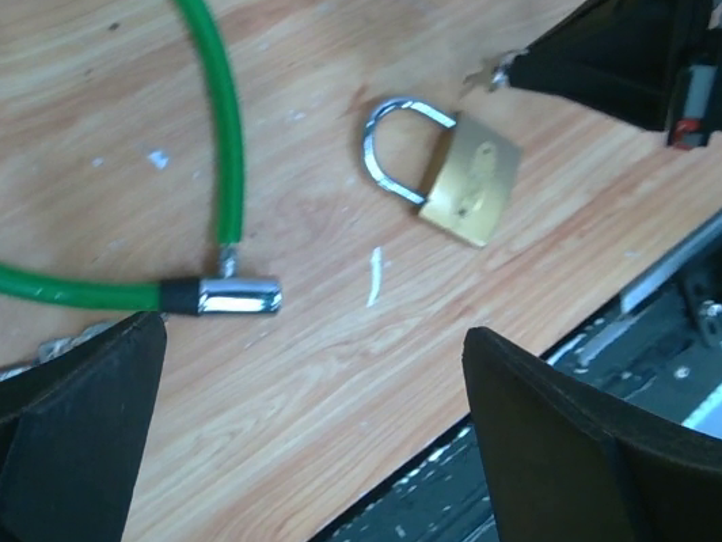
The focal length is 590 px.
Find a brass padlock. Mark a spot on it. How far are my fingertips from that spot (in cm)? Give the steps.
Where the fingertips would meet: pixel (311, 330), depth ≈ 14.9 cm
Brass padlock: pixel (466, 203), depth ≈ 34.0 cm
Ahead = object depth − fingertip depth = 34.0 − 14.9 = 19.1 cm
Right of the fingertips ≈ 8.9 cm
Down from the fingertips ≈ -5.0 cm
Total distance = √(ahead² + right² + down²) = √(19.1² + 8.9² + (-5.0)²) = 21.7 cm
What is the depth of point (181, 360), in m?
0.301
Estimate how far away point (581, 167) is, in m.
0.392
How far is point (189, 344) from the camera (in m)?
0.302
